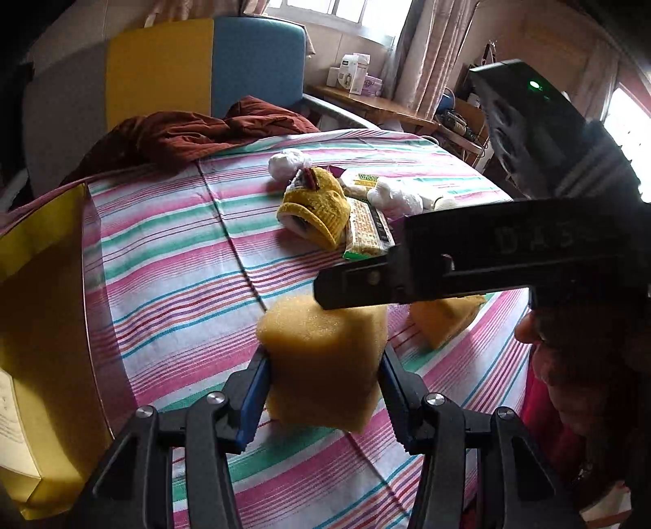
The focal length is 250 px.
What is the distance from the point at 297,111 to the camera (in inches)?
32.83

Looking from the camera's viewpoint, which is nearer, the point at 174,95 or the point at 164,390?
the point at 164,390

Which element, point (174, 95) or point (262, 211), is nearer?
point (262, 211)

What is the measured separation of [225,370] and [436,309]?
5.87 inches

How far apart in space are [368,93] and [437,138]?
693 millimetres

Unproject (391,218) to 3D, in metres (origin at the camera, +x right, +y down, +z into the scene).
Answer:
(0.079, -0.078, 0.279)

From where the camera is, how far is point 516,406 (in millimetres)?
160

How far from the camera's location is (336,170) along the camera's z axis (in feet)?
0.94

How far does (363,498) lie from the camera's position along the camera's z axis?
0.10 metres

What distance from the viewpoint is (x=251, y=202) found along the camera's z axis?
256mm

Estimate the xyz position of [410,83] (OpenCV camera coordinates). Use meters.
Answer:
(0.537, -1.248, 1.100)

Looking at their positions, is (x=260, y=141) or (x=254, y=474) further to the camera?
(x=260, y=141)

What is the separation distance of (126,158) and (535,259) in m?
0.43

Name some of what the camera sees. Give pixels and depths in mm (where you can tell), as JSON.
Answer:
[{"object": "striped tablecloth", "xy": [171, 261], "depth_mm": 183}, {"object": "yellow-and-blue chair", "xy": [204, 69]}]

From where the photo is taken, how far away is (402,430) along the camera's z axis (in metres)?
0.07

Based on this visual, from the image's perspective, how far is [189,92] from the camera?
557 millimetres

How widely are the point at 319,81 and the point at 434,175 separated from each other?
1086 millimetres

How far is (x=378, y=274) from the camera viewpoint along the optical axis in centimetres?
9.0
